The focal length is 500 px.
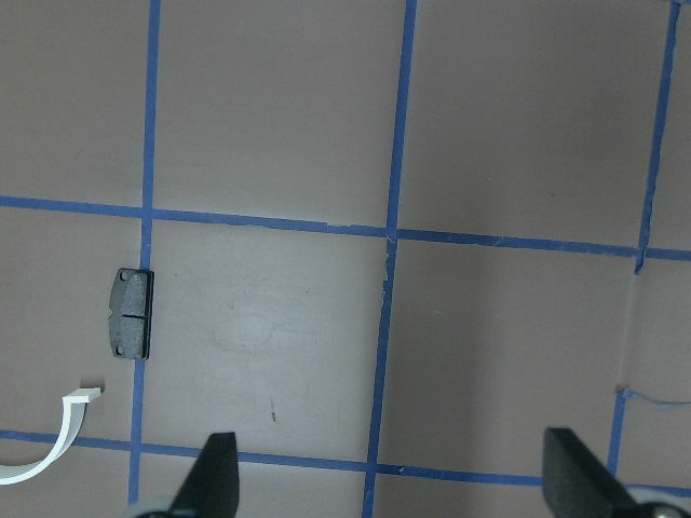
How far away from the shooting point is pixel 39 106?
1.574ft

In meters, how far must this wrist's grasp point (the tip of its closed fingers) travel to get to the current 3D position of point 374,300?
0.33

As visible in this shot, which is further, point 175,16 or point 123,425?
point 123,425

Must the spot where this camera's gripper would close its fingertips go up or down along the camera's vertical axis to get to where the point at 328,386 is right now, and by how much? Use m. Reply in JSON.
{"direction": "down", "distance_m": 0.068}

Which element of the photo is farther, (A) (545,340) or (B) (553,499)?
(A) (545,340)

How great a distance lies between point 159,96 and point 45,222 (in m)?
0.17

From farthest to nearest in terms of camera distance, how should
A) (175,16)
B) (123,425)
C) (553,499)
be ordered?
1. (123,425)
2. (175,16)
3. (553,499)

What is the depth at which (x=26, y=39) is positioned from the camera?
0.47 m

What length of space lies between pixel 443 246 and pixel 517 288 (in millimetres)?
84

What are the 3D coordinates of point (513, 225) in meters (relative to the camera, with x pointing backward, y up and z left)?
(-0.482, 0.035, -0.159)

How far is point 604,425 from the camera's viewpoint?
19.61 inches

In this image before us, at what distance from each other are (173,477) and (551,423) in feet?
1.26

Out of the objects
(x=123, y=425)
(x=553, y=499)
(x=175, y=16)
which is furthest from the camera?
(x=123, y=425)

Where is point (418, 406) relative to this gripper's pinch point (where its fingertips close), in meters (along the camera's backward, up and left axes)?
(-0.339, -0.087, -0.057)

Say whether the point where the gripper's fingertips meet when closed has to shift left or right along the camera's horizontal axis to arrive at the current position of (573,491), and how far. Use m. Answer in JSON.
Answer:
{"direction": "right", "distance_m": 0.044}

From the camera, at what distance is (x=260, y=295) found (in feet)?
1.61

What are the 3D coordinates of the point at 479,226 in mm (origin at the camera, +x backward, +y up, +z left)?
(-483, 34, -127)

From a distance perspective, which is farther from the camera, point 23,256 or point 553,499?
point 23,256

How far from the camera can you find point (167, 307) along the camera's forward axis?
0.49m

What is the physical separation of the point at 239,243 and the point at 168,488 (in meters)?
0.26

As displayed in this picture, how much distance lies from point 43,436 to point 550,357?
1.694ft

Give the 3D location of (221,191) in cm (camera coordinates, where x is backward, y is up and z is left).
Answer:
(-48.4, 6.7, 12.2)

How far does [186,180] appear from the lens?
1.587ft

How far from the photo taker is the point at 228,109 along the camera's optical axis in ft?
1.57

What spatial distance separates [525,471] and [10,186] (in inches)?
22.93

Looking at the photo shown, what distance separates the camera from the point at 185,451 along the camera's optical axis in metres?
0.51

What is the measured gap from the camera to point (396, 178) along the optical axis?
0.48m
